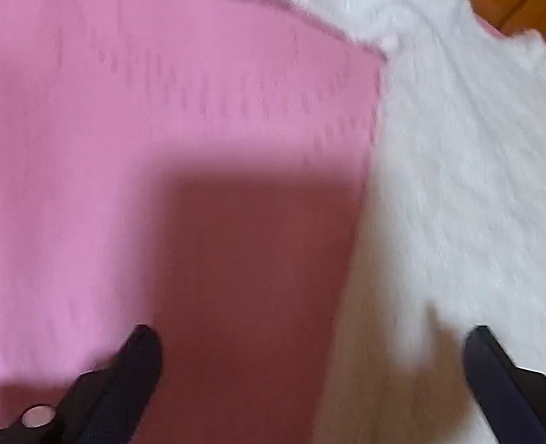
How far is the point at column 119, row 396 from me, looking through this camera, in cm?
8.7 cm.
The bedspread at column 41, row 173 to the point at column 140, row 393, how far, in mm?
83 mm.
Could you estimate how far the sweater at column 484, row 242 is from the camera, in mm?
192 mm.
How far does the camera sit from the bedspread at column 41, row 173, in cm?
13.0 cm.
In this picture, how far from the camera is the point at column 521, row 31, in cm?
44.0 cm.
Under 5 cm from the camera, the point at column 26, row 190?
No.
